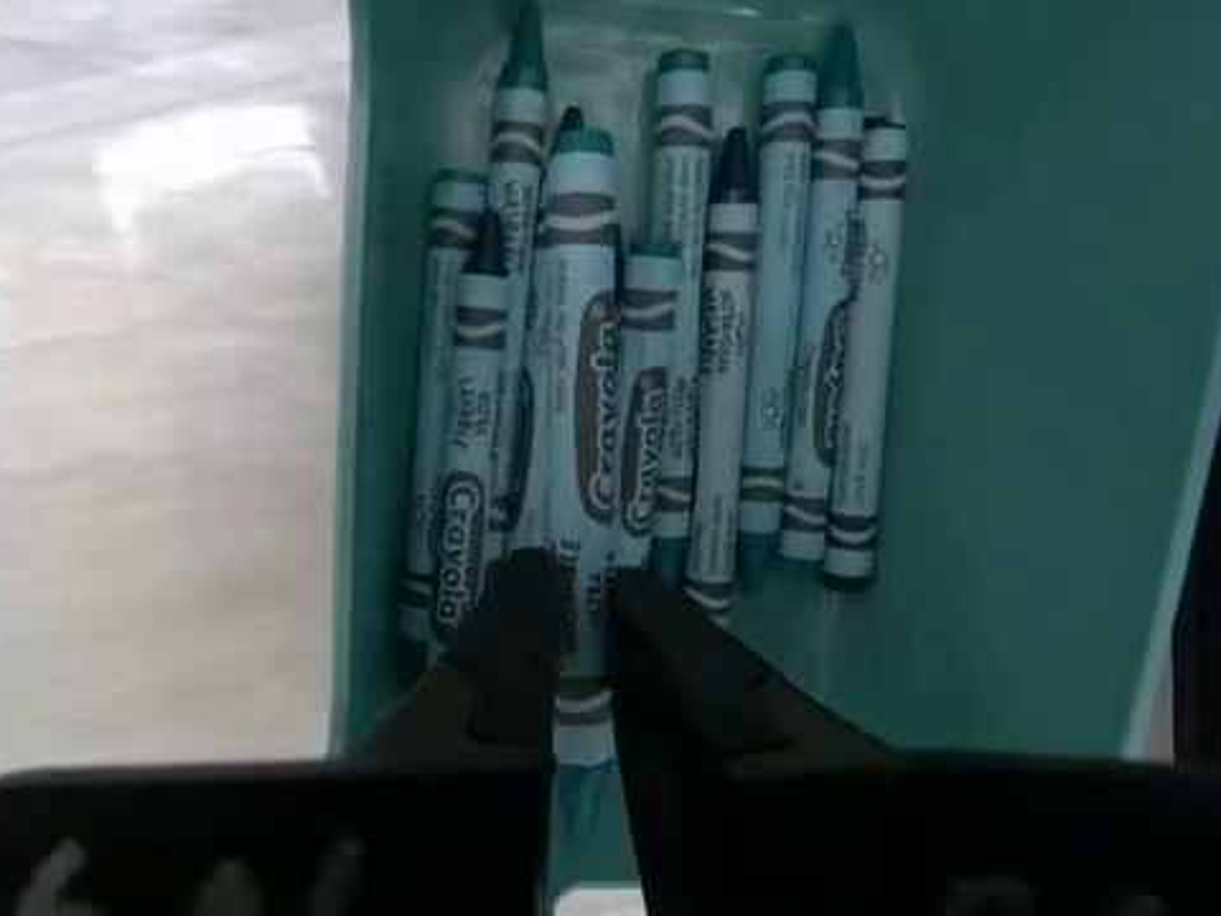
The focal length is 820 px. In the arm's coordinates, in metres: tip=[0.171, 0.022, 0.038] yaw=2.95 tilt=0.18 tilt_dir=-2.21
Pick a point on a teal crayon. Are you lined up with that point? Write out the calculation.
Teal crayon: at (573, 484)
Spot straight below the gripper: (544, 510)
Offset right in the image ≈ 0.001 m
Offset up in the image ≈ 0.012 m
Image right, in the arm's axes = (cos(yaw), sin(yaw)) = (cos(2.95), sin(2.95)) = (-0.982, 0.190)
Image up, in the arm's axes = (-sin(yaw), cos(yaw)) = (-0.190, -0.982)
Move = offset right × image right + offset up × image up = 0.001 × (-0.982, 0.190) + 0.012 × (-0.190, -0.982) = (-0.003, -0.012) m
Target = tip + move = (0.171, 0.022) + (-0.003, -0.012) = (0.168, 0.010) m
Length of the move = √((-0.003)² + (-0.012)²) = 0.012 m
Lined up (within 0.02 m)? 0.012 < 0.02, so yes
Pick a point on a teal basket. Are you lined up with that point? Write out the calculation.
Teal basket: at (1008, 382)
Spot straight below the gripper: (544, 510)
Offset right in the image ≈ 0.066 m
Offset up in the image ≈ 0.027 m
Image right, in the arm's axes = (cos(yaw), sin(yaw)) = (cos(2.95), sin(2.95)) = (-0.982, 0.190)
Image up, in the arm's axes = (-sin(yaw), cos(yaw)) = (-0.190, -0.982)
Move = offset right × image right + offset up × image up = 0.066 × (-0.982, 0.190) + 0.027 × (-0.190, -0.982) = (-0.070, -0.014) m
Target = tip + move = (0.171, 0.022) + (-0.070, -0.014) = (0.101, 0.008) m
Length of the move = √((-0.070)² + (-0.014)²) = 0.071 m
Lined up (within 0.02 m)? 0.071 ≥ 0.02, so no
